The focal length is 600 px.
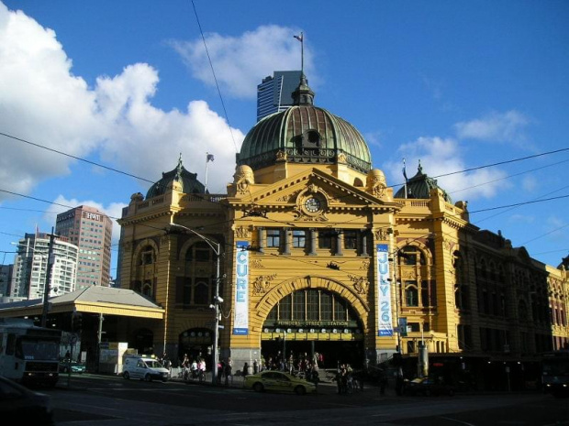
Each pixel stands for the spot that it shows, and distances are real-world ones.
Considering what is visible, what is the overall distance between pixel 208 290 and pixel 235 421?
121 ft

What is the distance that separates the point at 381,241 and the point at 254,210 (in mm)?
11228

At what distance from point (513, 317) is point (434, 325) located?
1800cm

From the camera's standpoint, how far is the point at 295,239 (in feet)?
169

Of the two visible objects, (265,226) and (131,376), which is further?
(265,226)

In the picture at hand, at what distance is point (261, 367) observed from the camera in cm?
4719

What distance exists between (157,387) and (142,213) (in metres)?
26.3

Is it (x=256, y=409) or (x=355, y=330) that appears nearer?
(x=256, y=409)

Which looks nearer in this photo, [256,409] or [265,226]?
[256,409]

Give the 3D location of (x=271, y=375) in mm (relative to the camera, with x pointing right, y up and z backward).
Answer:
(-811, -9905, -36312)

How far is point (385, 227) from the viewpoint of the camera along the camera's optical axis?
51406 mm

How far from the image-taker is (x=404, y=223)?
5619 cm

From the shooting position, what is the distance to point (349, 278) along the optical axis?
5056cm

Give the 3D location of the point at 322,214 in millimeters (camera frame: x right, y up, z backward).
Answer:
(3310, -160, -51750)

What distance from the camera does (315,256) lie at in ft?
167

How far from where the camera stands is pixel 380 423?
19312 mm

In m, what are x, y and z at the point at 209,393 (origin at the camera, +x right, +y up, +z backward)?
(-3.96, -9.58, -31.56)

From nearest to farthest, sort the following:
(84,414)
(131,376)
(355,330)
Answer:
1. (84,414)
2. (131,376)
3. (355,330)

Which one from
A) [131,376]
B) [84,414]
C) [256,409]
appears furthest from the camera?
[131,376]

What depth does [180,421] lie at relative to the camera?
1789cm

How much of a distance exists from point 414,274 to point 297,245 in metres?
11.9

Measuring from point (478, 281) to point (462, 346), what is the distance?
358 inches

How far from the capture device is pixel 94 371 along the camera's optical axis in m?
50.4
